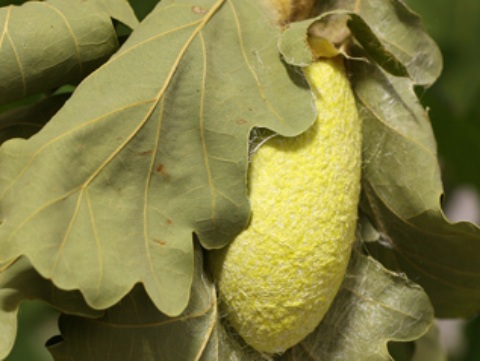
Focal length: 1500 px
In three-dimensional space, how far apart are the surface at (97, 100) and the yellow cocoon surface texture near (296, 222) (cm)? I'd say 3.3 cm.
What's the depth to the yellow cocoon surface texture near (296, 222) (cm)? 21.3 cm from the camera.
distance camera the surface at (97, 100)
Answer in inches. It's about 8.4 in away.
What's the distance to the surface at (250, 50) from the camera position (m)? Close to 0.223 m.
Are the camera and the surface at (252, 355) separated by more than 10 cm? Yes
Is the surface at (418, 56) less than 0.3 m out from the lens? Yes
